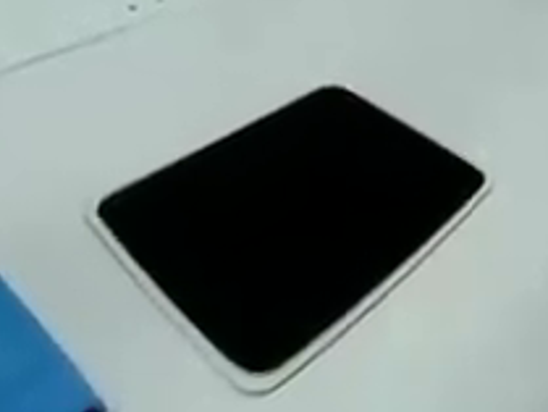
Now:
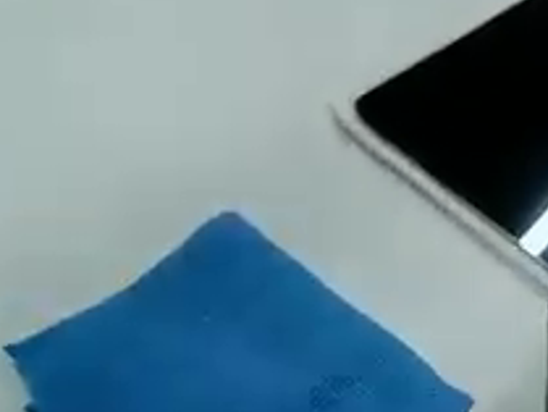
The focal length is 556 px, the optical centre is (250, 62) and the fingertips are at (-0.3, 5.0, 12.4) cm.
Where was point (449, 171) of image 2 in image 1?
[155, 256]
